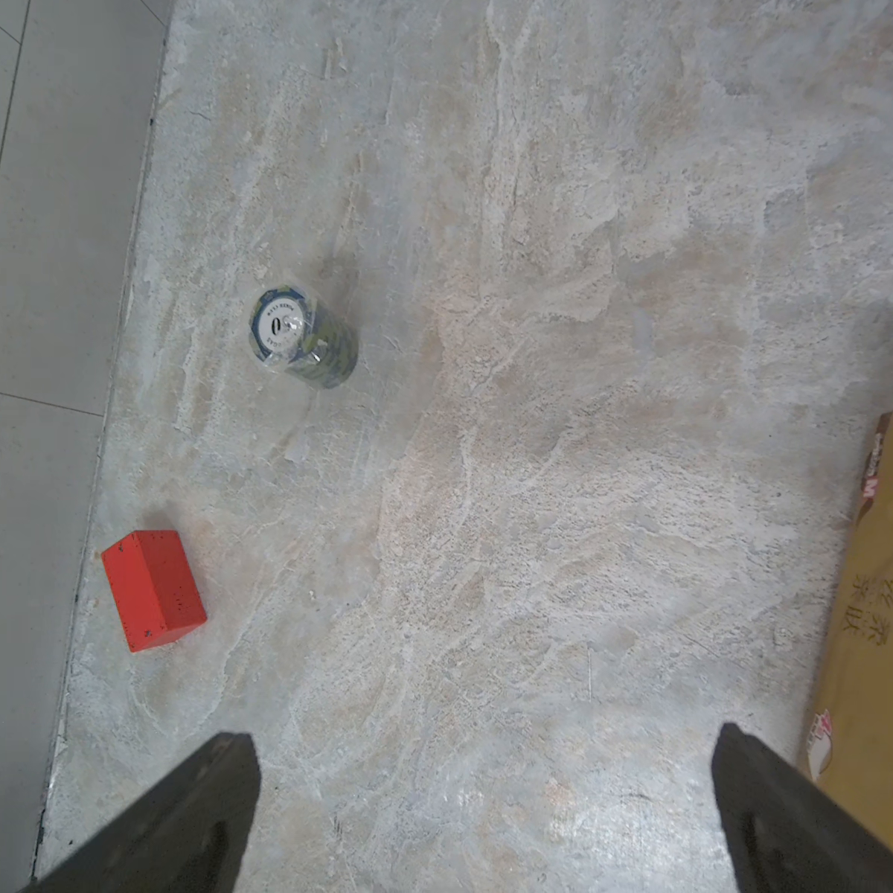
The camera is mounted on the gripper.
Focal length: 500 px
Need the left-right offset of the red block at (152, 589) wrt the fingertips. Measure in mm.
Around 183 millimeters left.
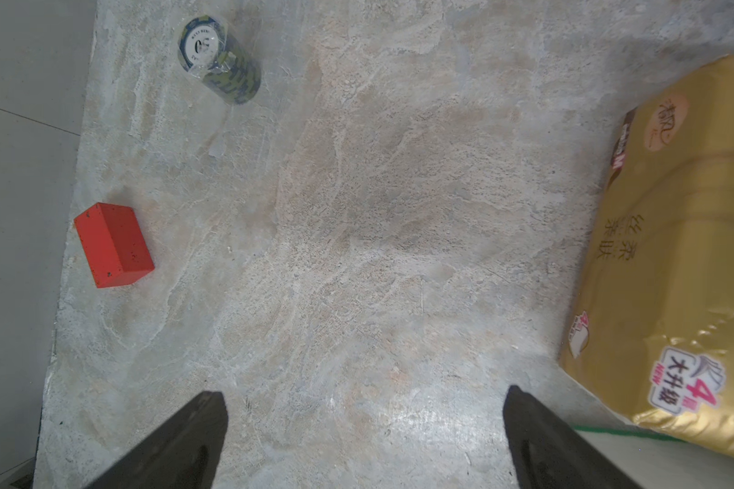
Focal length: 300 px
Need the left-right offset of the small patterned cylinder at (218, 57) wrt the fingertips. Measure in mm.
Around 99 millimeters left.
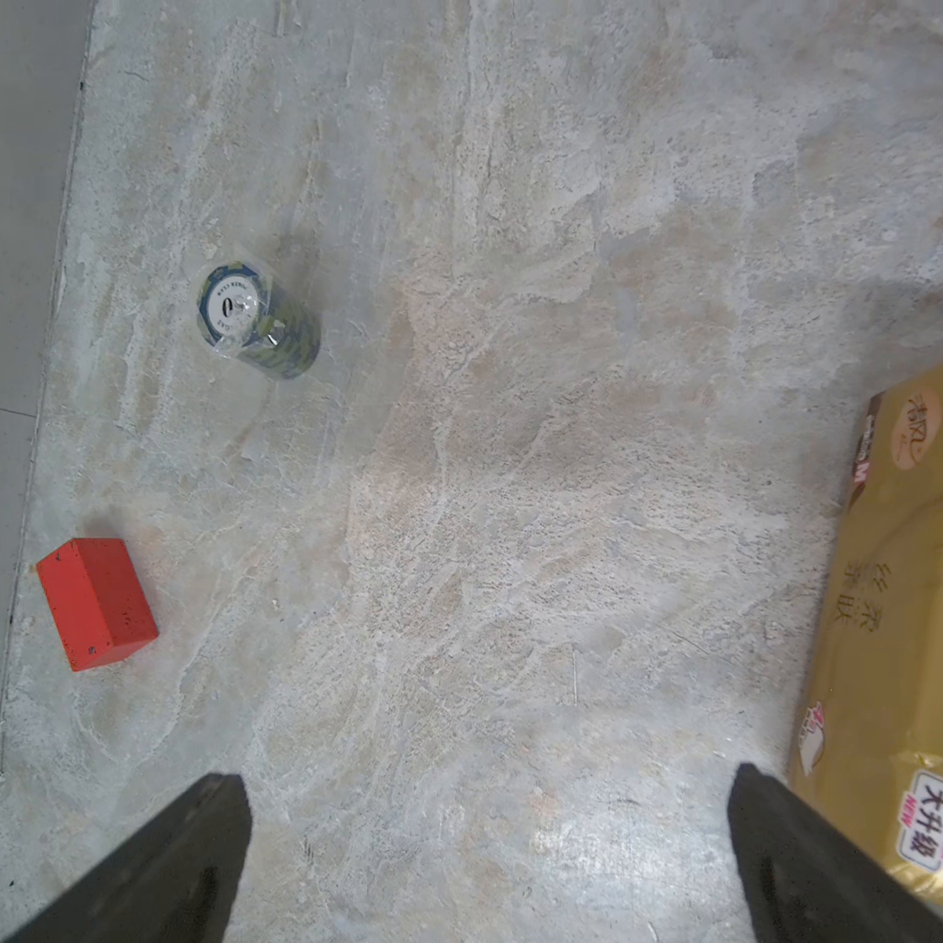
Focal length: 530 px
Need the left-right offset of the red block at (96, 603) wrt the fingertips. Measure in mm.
Around 196 millimeters left.
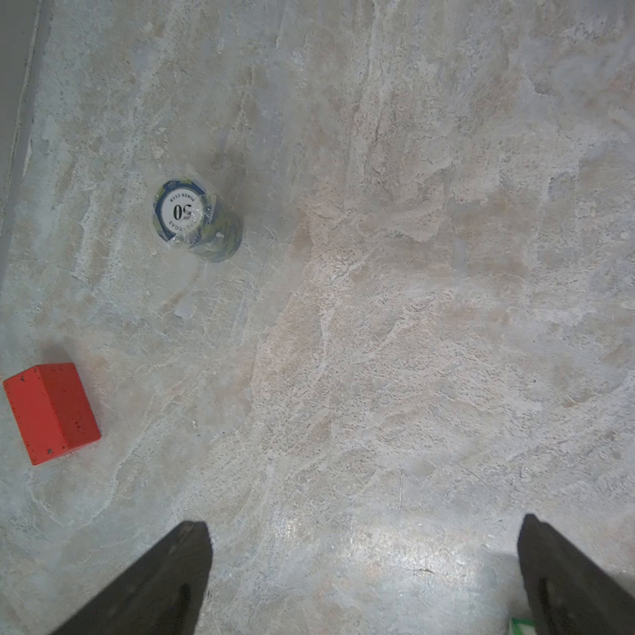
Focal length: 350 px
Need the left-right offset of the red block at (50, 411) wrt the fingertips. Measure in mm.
Around 208 millimeters left.
